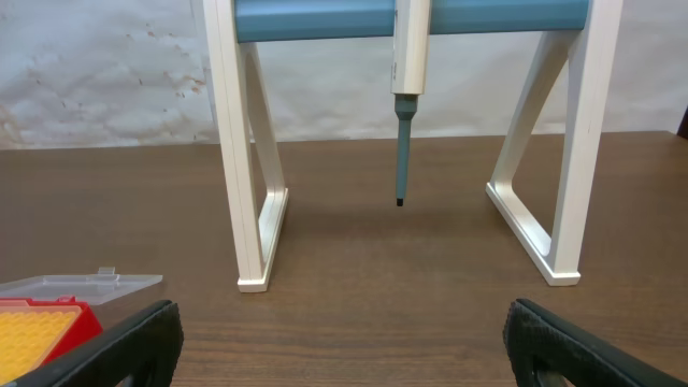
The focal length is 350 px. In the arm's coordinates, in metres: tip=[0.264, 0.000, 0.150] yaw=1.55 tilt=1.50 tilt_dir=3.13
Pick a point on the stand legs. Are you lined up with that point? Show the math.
Stand legs: pixel (246, 161)
Where the gripper would land, going straight down: below the image
Gap right in the image ≈ -0.084 m
Gap up in the image ≈ 0.189 m
Image right, in the arm's axes = (cos(yaw), sin(yaw)) = (cos(1.55), sin(1.55)) = (0.021, 1.000)
Image up, in the arm's axes = (-sin(yaw), cos(yaw)) = (-1.000, 0.021)
Move = gap right * image right + gap up * image up = -0.084 * (0.021, 1.000) + 0.189 * (-1.000, 0.021) = (-0.191, -0.080) m
Target = tip + move = (0.264, 0.000) + (-0.191, -0.080) = (0.073, -0.080) m
Length of the move = sqrt((-0.191)^2 + (-0.080)^2) = 0.207 m
Lined up (within 0.02 m)? 0.207 >= 0.02, so no
